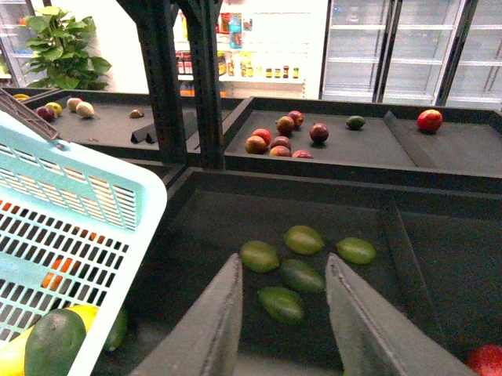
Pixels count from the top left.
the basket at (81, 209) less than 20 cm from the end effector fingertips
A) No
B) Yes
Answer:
A
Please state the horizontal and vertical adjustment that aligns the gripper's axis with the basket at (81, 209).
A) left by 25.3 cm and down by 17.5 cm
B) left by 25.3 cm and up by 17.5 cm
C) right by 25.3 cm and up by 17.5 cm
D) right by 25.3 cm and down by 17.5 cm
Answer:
A
